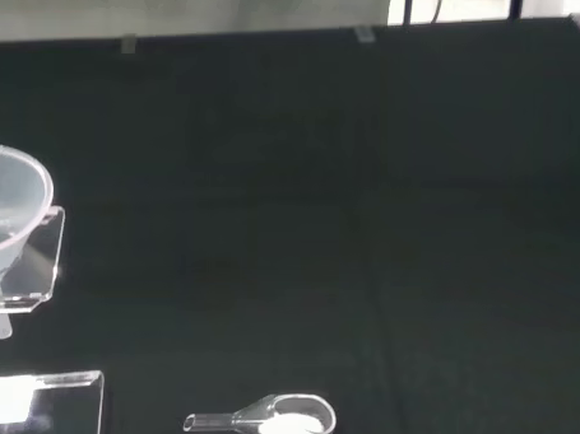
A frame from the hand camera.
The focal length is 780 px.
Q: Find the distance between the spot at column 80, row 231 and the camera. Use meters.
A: The depth is 0.707 m.
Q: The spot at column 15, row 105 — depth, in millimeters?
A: The spot at column 15, row 105 sits about 861 mm away.
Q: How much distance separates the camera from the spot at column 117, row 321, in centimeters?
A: Approximately 62.5 cm.
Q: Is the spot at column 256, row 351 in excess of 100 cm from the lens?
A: No
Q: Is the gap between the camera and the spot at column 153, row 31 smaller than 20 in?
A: No
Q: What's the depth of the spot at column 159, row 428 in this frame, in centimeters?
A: About 54.9 cm from the camera.
